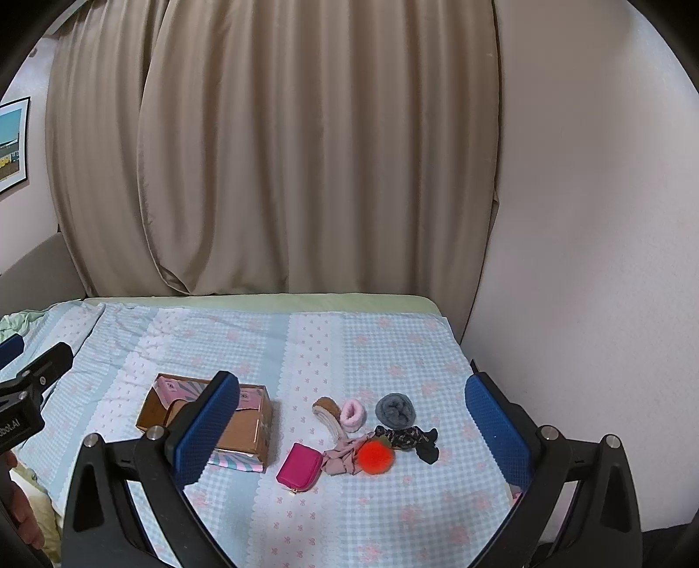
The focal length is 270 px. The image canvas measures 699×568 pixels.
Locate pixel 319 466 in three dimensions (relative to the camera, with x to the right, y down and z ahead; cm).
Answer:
(-6.3, 35.1, 47.5)

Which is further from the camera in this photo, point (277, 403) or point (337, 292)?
point (337, 292)

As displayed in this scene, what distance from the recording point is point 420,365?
0.73 m

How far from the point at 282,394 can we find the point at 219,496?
1.051ft

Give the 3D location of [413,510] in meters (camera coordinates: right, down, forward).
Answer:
(0.127, 0.429, 0.401)

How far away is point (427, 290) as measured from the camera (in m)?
1.12

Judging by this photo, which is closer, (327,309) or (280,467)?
(280,467)

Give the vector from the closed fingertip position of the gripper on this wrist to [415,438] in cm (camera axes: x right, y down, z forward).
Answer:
(14.1, 26.7, 37.7)

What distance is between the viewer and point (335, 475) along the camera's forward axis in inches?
18.88

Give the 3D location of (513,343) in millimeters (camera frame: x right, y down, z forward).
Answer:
(537, 150, 755)

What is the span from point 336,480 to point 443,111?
113.0cm

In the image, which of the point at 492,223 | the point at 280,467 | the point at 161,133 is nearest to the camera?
the point at 280,467

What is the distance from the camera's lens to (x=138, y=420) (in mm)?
436

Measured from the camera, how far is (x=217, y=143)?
2.470ft

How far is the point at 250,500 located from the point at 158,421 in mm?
318

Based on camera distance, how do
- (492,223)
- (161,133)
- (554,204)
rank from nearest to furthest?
(554,204)
(161,133)
(492,223)

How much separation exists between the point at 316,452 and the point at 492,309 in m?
0.80

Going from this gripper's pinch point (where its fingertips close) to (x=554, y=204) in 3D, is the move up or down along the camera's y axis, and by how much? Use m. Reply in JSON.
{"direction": "up", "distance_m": 0.291}

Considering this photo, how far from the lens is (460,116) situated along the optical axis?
2.433 feet

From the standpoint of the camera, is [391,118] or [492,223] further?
[492,223]

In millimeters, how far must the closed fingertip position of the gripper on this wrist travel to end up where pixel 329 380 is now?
600

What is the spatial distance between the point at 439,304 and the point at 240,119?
3.499ft

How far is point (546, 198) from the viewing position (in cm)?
57.7

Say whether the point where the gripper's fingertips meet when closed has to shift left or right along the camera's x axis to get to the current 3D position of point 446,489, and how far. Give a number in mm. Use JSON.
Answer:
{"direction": "right", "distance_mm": 204}

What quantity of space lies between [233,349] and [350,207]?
62.4 centimetres

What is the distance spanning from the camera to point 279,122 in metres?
0.75

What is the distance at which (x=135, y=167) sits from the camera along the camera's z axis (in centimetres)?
70.6
